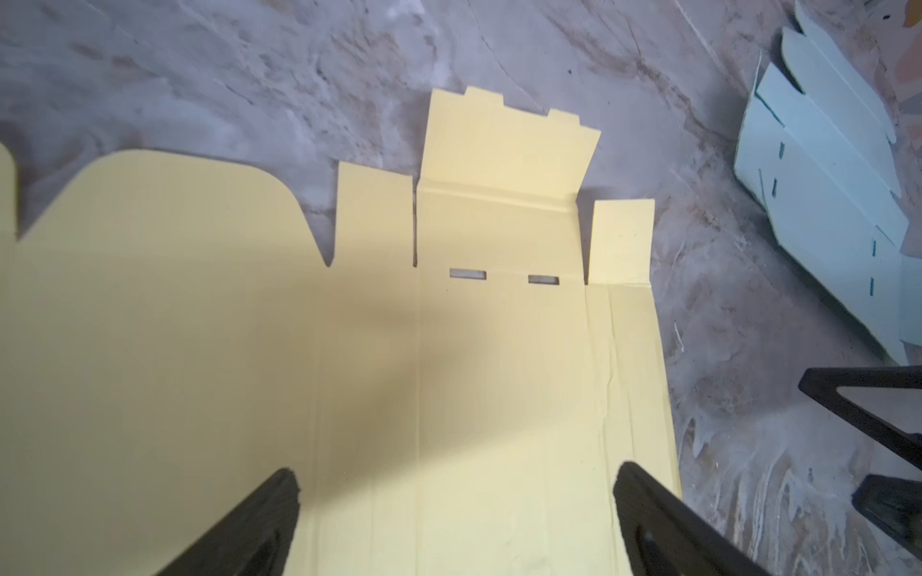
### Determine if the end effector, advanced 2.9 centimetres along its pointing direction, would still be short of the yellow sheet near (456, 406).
yes

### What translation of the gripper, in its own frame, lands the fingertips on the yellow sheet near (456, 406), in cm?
right by 0.2 centimetres, down by 2.3 centimetres and forward by 5.6 centimetres

